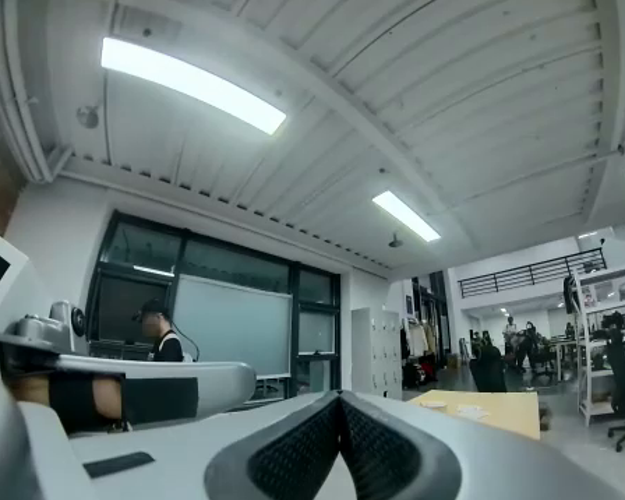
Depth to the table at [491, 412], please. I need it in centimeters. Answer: 79 cm
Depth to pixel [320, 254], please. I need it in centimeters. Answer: 328 cm
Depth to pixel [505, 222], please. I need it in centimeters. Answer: 234 cm
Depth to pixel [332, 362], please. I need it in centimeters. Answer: 327 cm
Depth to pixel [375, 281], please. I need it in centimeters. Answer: 406 cm
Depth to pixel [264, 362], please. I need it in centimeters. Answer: 262 cm
